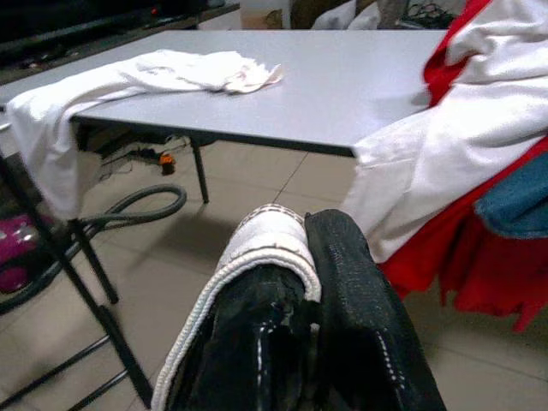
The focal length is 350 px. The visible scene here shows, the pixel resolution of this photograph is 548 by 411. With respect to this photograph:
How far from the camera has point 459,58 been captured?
1.227 ft

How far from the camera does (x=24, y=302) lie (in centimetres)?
113.8

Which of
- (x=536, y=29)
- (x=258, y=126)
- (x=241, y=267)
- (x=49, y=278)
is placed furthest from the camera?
(x=49, y=278)

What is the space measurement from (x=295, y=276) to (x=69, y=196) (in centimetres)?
75.7

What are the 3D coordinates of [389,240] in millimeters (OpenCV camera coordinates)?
(122, 41, 364)

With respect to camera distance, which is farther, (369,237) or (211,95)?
(211,95)

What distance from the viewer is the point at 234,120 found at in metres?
0.491

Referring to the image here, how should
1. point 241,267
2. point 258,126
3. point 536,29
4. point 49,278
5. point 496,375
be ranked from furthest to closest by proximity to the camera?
1. point 49,278
2. point 496,375
3. point 258,126
4. point 536,29
5. point 241,267

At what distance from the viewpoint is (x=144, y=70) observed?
0.706m

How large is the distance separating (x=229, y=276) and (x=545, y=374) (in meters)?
1.126

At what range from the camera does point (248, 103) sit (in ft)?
1.789

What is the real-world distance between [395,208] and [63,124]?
0.536 metres

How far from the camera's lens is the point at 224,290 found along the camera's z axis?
0.061m

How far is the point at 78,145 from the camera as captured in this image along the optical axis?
24.65 inches

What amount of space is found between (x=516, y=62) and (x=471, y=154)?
0.309 ft

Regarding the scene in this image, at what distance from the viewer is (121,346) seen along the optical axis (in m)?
0.929

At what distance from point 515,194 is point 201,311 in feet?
1.154

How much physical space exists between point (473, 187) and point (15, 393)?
1.097 meters

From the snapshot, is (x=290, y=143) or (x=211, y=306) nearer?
(x=211, y=306)

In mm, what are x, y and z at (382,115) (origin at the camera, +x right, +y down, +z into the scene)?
(146, -116, 465)

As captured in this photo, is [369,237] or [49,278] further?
[49,278]

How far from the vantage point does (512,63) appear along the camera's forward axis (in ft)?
1.029

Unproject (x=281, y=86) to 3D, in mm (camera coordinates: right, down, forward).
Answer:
(14, -200, 602)
